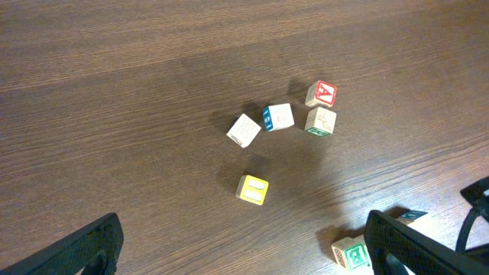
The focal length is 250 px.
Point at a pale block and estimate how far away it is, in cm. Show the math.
Location: (245, 129)
Edge pixels: (235, 141), (252, 120)
Size in pixels = sqrt((252 - 235)^2 + (141 - 120)^2) = 27 px
Real size ≈ 3.4 cm
Distance = focal length * real size / size in pixels = 250 * 3.4 / 27 = 31.5 cm
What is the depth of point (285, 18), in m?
0.395
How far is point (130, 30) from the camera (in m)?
0.336
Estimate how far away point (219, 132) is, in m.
0.340
